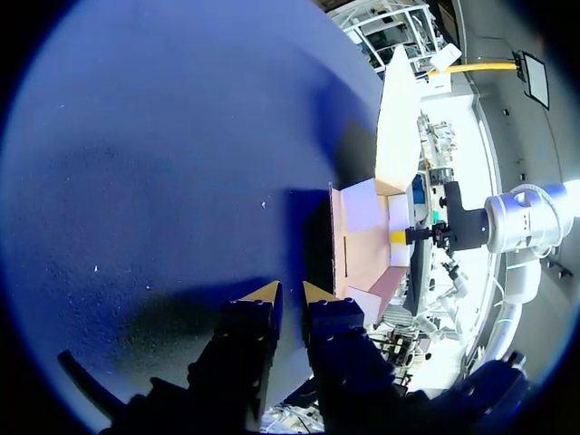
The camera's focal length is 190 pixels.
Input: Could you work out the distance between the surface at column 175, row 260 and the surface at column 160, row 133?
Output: 64 mm.
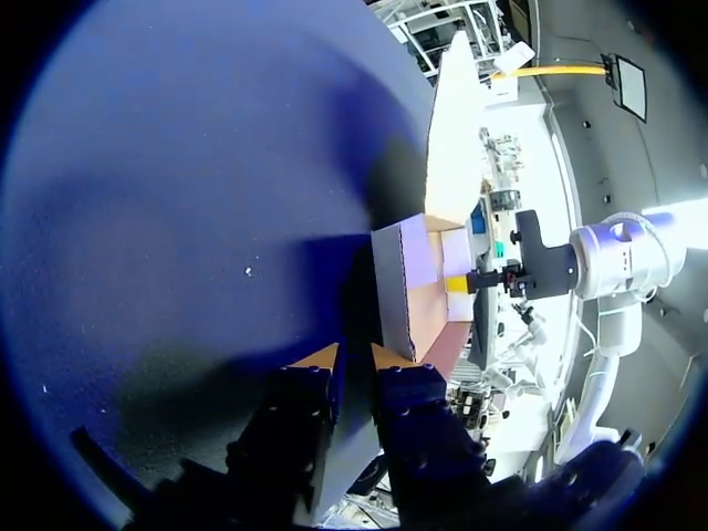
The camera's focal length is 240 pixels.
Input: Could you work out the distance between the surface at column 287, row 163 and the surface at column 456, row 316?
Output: 306 mm.
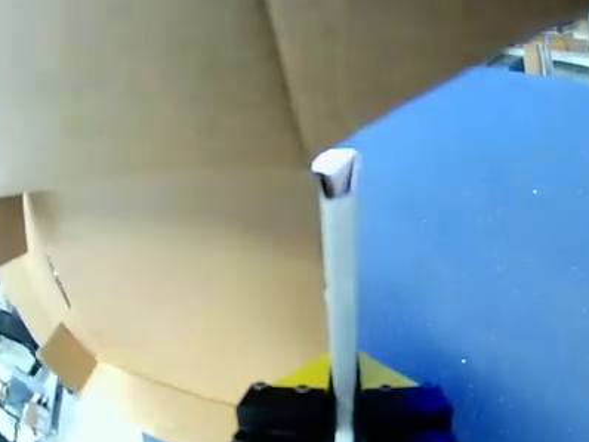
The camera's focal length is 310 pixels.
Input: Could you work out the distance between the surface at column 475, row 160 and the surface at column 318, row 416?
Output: 291 mm.
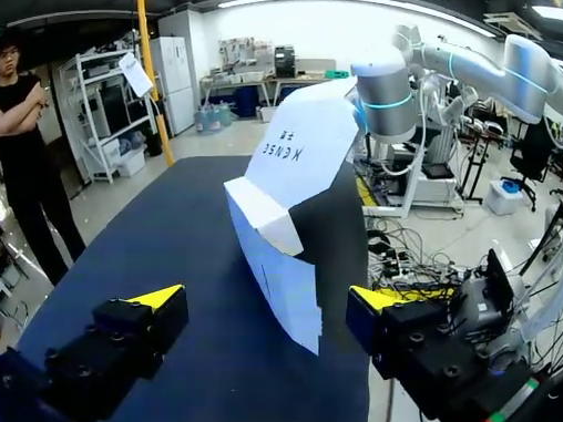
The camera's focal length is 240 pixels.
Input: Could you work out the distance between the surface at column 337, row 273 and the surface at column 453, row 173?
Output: 1793 mm.
